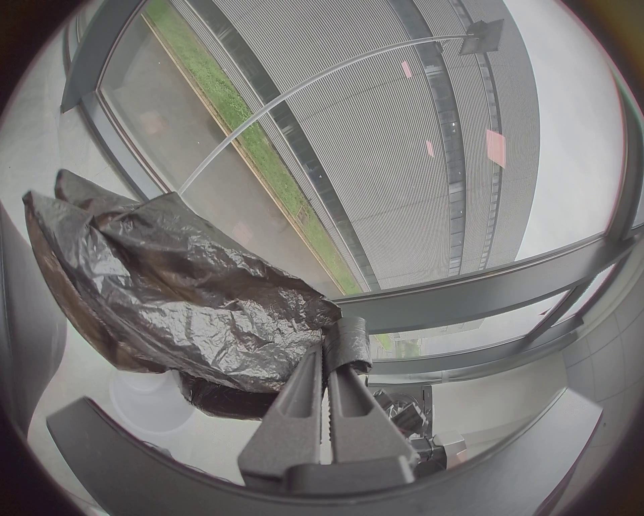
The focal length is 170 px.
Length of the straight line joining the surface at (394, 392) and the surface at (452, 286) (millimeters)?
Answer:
1834
